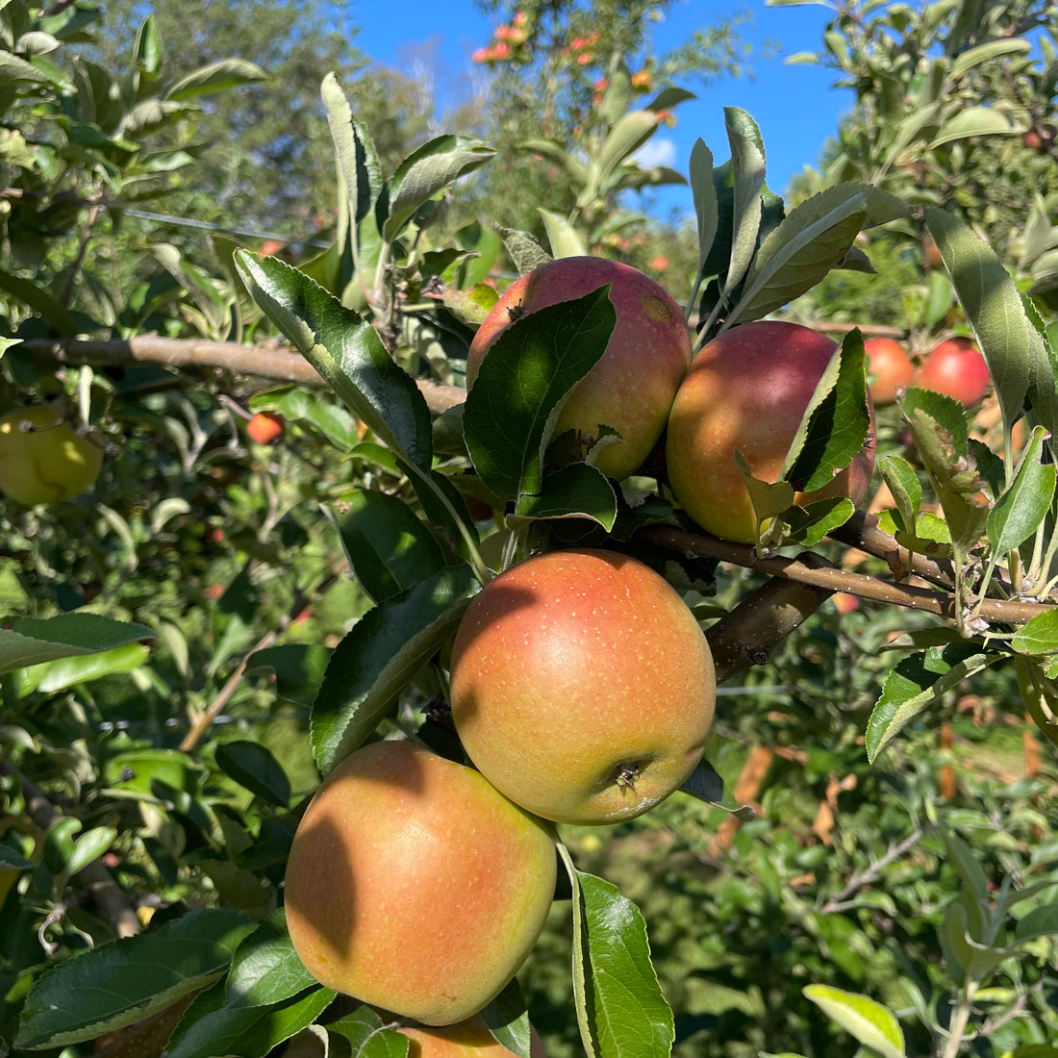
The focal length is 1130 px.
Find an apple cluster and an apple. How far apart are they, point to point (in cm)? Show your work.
Apple cluster: pixel (551, 669), depth: about 28.9 cm
Apple: pixel (415, 884), depth: about 29.9 cm
Offset in the image plane: about 6.8 cm
Depth offset = 29.9 - 28.9 = 1.0 cm
Total distance = sqrt(offset in the image plane^2 + depth offset^2) = sqrt(6.8^2 + 1.0^2) = 6.9 cm
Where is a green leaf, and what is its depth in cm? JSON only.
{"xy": [129, 980], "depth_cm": 32.7}
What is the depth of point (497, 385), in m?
0.303
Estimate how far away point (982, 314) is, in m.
0.312
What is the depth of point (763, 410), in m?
0.305
